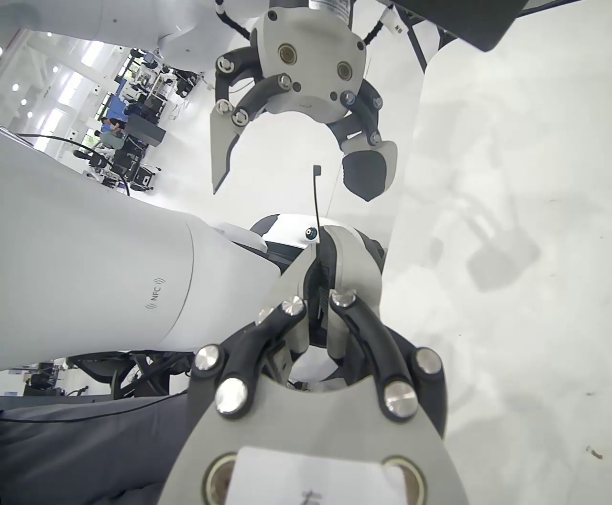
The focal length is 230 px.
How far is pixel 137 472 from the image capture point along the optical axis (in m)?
0.401

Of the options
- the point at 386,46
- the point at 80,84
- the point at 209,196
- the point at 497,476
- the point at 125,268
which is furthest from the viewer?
the point at 80,84

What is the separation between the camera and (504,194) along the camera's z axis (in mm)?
234

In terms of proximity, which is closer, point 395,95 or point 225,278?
point 225,278

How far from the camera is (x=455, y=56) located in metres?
0.322

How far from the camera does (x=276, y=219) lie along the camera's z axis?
102.5 cm

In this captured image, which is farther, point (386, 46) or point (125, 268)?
point (386, 46)

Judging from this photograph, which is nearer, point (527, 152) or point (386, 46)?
point (527, 152)

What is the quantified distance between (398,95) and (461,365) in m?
1.481

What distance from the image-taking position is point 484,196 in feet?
0.805

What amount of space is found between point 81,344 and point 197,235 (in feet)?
0.610

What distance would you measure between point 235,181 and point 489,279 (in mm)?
2158

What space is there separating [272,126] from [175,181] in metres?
1.993

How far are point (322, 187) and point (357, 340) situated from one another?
137.8 cm

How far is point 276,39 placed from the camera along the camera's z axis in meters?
0.124

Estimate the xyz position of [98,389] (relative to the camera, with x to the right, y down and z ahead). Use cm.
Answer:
(-246.6, 166.8, 231.7)

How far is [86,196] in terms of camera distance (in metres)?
0.232

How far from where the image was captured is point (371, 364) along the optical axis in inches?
2.64

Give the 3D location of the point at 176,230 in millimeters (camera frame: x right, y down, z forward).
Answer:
(-195, -16, 314)

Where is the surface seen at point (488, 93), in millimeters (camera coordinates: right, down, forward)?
(216, -185, 274)

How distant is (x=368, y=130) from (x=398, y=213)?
165mm

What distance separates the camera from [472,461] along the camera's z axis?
18.4 cm

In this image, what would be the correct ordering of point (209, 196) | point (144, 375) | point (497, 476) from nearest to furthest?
point (497, 476) → point (144, 375) → point (209, 196)
